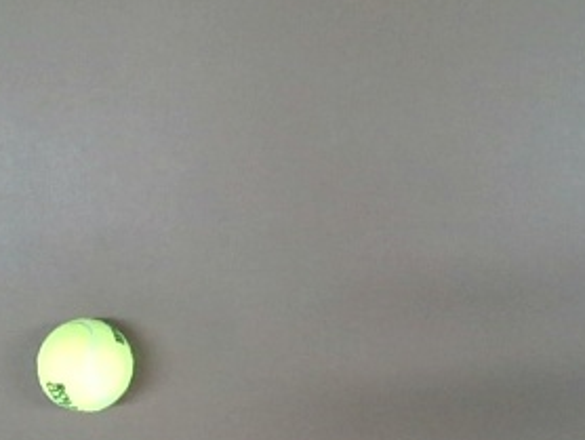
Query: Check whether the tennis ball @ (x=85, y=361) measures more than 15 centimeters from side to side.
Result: no
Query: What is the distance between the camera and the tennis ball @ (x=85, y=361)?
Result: 57.8 centimeters
